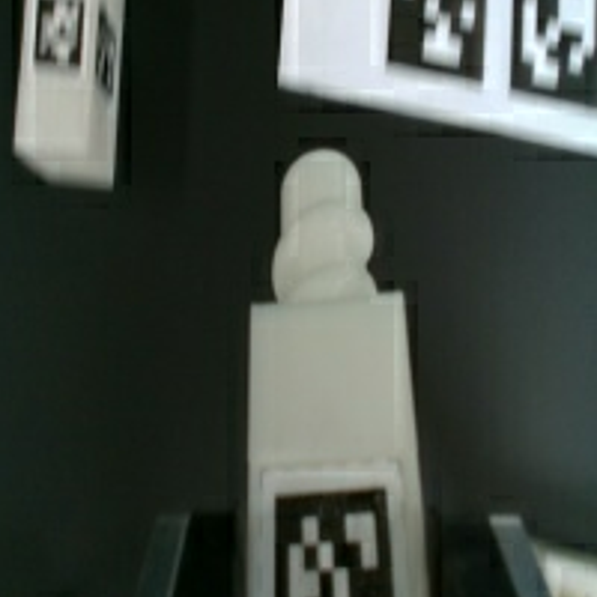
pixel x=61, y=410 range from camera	219 millimetres
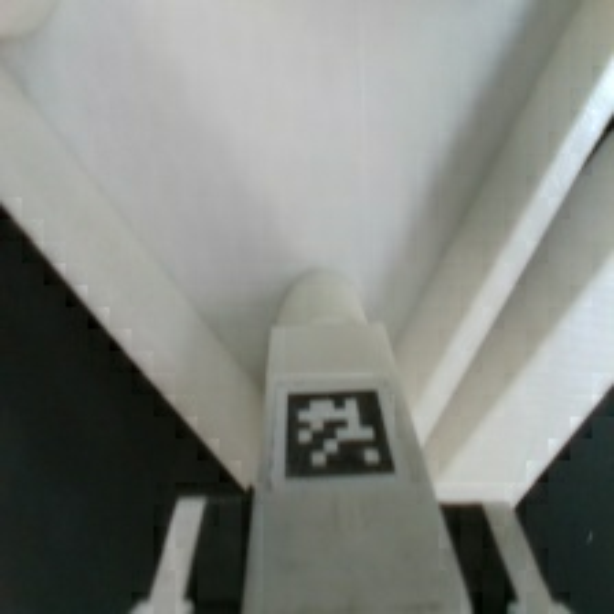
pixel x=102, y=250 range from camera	120 millimetres
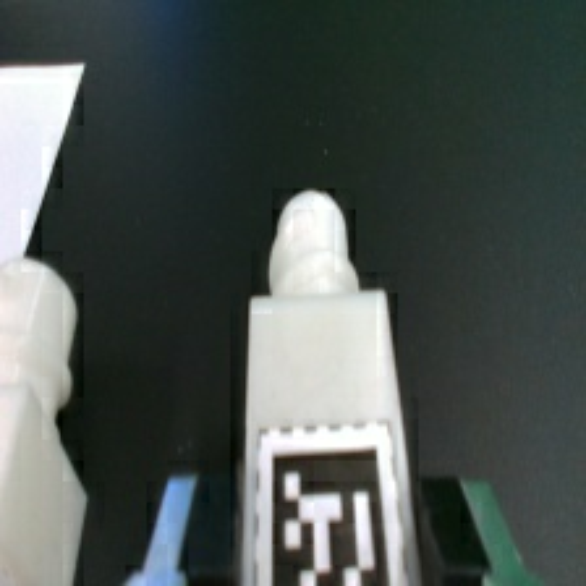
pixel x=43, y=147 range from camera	157 millimetres
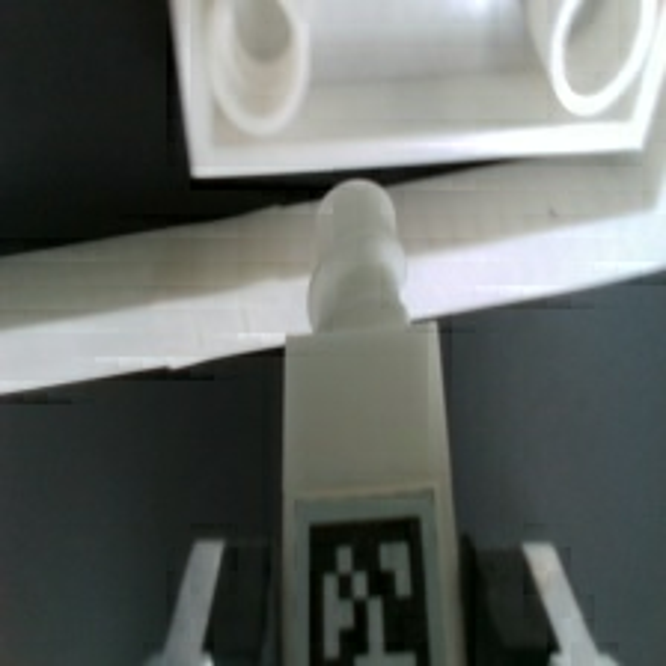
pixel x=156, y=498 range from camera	291 millimetres
